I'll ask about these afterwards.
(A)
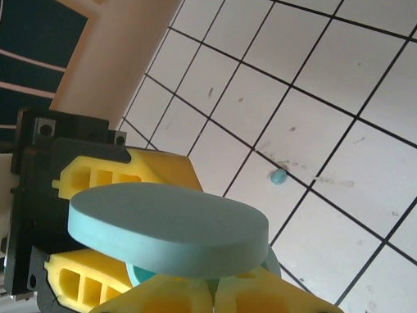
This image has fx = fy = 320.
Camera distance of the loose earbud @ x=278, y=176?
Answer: 0.418 metres.
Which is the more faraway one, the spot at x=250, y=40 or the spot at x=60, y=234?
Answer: The spot at x=250, y=40.
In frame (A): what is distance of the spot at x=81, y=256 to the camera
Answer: 0.138 metres.
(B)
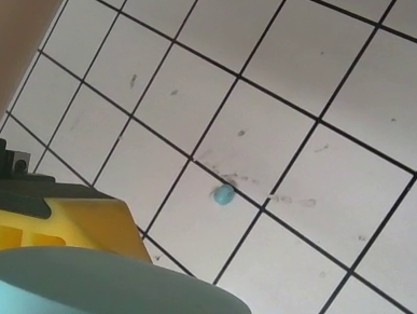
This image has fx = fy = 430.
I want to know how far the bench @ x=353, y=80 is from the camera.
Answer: 0.395 metres.
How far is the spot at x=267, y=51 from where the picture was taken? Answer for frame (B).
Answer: 0.441 metres.
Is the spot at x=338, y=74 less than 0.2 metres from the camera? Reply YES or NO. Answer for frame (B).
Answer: NO.
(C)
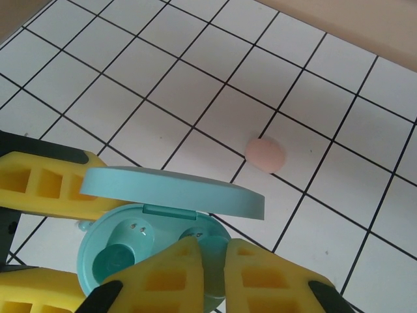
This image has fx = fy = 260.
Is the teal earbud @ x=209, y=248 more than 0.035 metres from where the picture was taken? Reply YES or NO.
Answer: YES.
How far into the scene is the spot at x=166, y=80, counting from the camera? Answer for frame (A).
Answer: 0.600 metres.
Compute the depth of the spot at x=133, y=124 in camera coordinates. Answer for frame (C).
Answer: 0.422 metres.
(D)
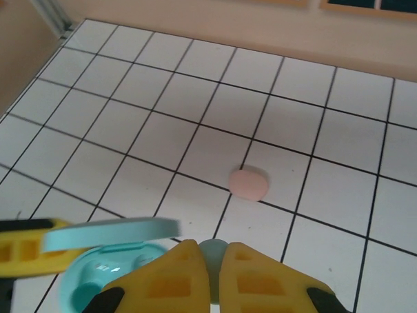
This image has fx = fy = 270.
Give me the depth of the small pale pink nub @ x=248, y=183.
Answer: 0.420 metres.
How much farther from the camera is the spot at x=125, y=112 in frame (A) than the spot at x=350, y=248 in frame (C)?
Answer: 0.314 metres.
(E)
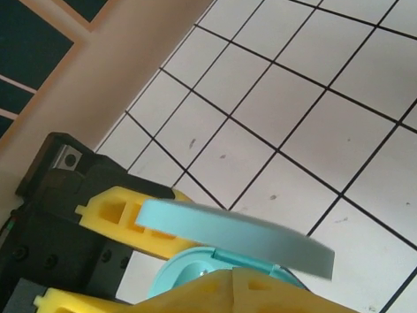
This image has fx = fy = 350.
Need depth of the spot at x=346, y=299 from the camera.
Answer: 0.331 metres.
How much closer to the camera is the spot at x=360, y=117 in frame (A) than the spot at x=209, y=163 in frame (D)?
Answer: 0.079 metres.
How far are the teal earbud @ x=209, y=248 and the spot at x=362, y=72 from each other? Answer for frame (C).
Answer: 0.487 metres.
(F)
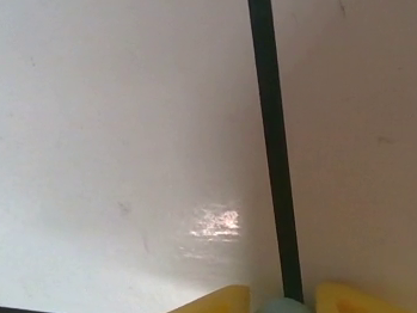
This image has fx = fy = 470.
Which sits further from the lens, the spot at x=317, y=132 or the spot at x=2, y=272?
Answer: The spot at x=2, y=272.
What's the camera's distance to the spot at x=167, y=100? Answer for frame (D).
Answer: 0.527 metres.
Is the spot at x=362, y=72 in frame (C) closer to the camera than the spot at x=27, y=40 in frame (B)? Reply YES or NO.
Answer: YES.
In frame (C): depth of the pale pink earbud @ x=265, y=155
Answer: 0.376 metres.
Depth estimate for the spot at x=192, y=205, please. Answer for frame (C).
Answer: 0.080 metres.
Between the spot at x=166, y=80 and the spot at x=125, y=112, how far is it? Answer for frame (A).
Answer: 0.125 metres.
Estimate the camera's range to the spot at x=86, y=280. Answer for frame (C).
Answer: 0.089 metres.
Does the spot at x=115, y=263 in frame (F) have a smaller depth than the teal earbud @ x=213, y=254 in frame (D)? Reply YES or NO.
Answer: NO.
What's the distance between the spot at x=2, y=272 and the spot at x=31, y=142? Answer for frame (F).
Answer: 0.041 metres.
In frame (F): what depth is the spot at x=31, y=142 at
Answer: 0.107 metres.
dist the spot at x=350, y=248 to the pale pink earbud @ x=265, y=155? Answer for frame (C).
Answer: 0.172 metres.
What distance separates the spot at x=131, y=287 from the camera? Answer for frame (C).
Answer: 0.061 metres.
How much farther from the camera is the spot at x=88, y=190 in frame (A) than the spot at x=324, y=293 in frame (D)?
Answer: 0.036 metres.
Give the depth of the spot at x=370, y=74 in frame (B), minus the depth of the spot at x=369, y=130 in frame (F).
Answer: 0.313 metres.
